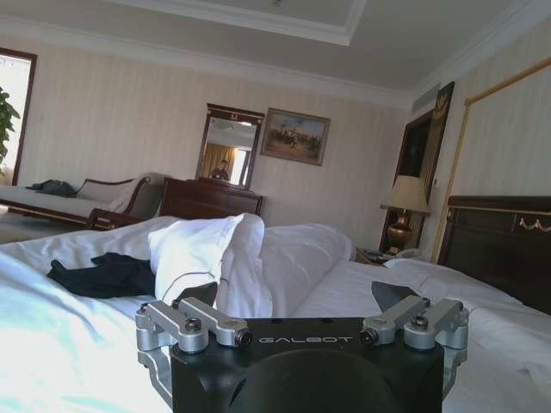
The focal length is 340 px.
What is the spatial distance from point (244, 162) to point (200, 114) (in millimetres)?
838

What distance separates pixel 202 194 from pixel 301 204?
1251 millimetres

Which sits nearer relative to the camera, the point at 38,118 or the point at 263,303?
the point at 263,303

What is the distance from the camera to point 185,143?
434.9 cm

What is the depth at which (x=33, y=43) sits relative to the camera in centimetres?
433.6

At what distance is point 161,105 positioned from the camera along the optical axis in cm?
433.5

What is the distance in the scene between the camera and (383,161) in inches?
168.89

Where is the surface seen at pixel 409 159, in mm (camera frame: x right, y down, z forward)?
(1598, -623, 4092)

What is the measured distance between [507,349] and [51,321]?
1285 mm

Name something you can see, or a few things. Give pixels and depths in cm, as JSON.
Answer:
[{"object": "clothes", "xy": [99, 275], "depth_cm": 85.3}]

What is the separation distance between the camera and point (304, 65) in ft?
13.126

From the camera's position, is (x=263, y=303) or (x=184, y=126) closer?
(x=263, y=303)

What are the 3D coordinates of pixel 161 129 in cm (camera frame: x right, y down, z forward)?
(-148.5, -104.9, 434.9)

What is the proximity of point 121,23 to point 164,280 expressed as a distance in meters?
4.068

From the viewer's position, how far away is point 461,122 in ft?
9.085

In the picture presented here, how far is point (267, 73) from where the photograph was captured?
4281 mm

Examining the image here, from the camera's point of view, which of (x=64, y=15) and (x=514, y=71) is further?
(x=64, y=15)

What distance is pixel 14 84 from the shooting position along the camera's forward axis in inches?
174.78
